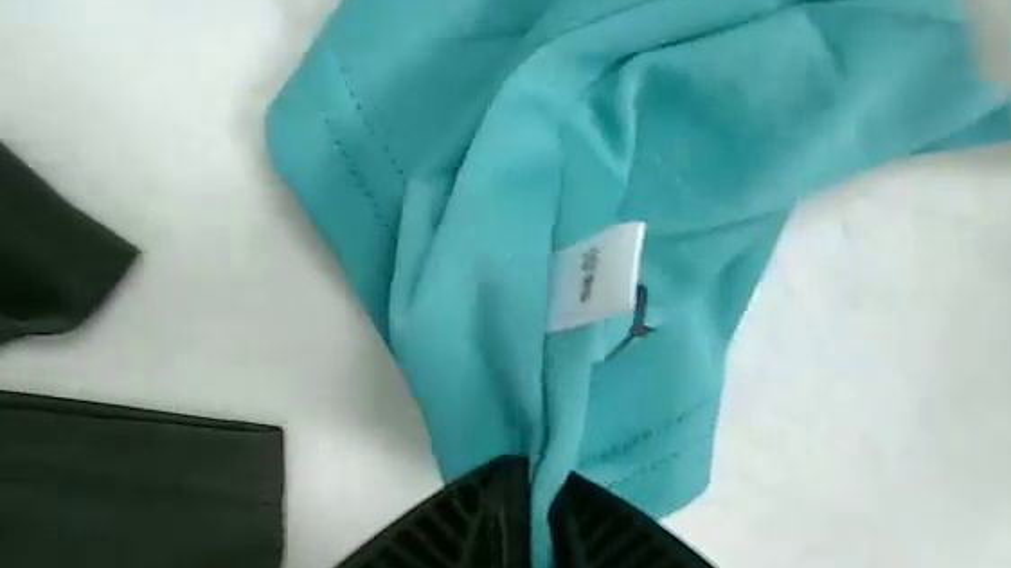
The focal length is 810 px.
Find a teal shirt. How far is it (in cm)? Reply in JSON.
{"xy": [684, 137], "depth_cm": 15.5}
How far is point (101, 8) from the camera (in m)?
0.159
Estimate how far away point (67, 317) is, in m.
0.173
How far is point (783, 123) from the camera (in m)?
0.153
